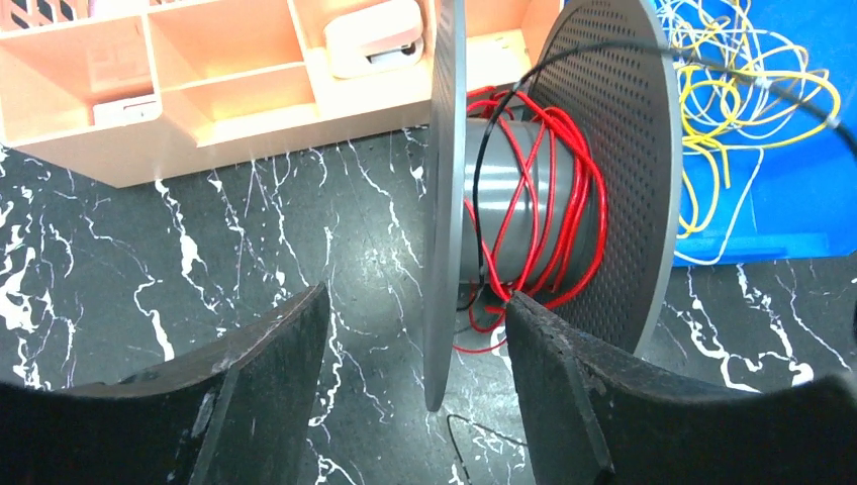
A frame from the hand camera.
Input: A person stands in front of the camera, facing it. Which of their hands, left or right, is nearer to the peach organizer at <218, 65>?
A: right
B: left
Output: A: right
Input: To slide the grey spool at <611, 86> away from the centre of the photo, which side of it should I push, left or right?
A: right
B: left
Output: B: left
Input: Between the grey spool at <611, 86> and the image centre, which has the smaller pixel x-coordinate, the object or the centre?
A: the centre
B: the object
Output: A: the centre
